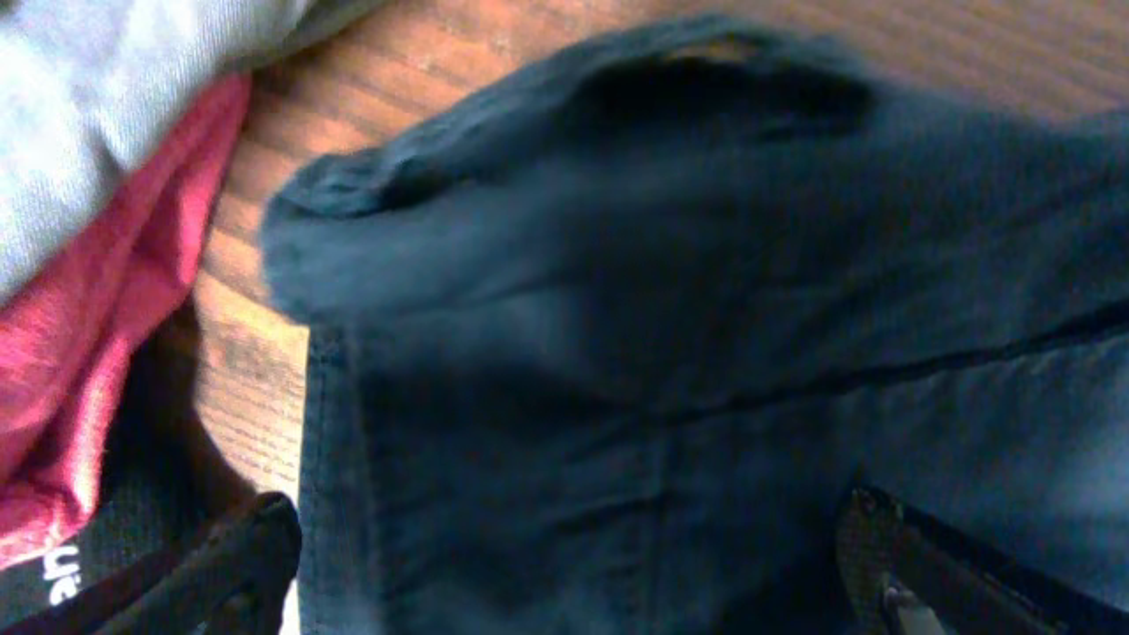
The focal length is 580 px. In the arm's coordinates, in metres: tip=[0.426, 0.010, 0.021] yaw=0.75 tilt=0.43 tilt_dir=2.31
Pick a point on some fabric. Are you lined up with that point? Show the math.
Fabric: pixel (112, 60)
Where the gripper would land: (563, 467)
Error right in the image ≈ -0.064 m
Error up in the image ≈ 0.069 m
Image right, in the arm's axes = (cos(yaw), sin(yaw)) = (cos(0.75), sin(0.75)) = (0.732, 0.682)
Image up, in the arm's axes = (-sin(yaw), cos(yaw)) = (-0.682, 0.732)
Move = error right × image right + error up × image up = -0.064 × (0.732, 0.682) + 0.069 × (-0.682, 0.732) = (-0.094, 0.007) m
New position = tip + move = (0.426, 0.010) + (-0.094, 0.007) = (0.332, 0.017) m
Distance to move = √((-0.094)² + 0.007²) = 0.094 m
Lined up (within 0.02 m)? 0.094 ≥ 0.02, so no
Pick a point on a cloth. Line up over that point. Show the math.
Cloth: pixel (715, 283)
Where the gripper would land: (563, 467)
Error right in the image ≈ 0.033 m
Error up in the image ≈ 0.041 m
Image right, in the arm's axes = (cos(yaw), sin(yaw)) = (cos(0.75), sin(0.75)) = (0.732, 0.682)
Image up, in the arm's axes = (-sin(yaw), cos(yaw)) = (-0.682, 0.732)
Move = error right × image right + error up × image up = 0.033 × (0.732, 0.682) + 0.041 × (-0.682, 0.732) = (-0.004, 0.053) m
New position = tip + move = (0.426, 0.010) + (-0.004, 0.053) = (0.422, 0.063) m
Distance to move = √((-0.004)² + 0.053²) = 0.053 m
Lined up before moving (within 0.02 m)? 0.053 ≥ 0.02, so no
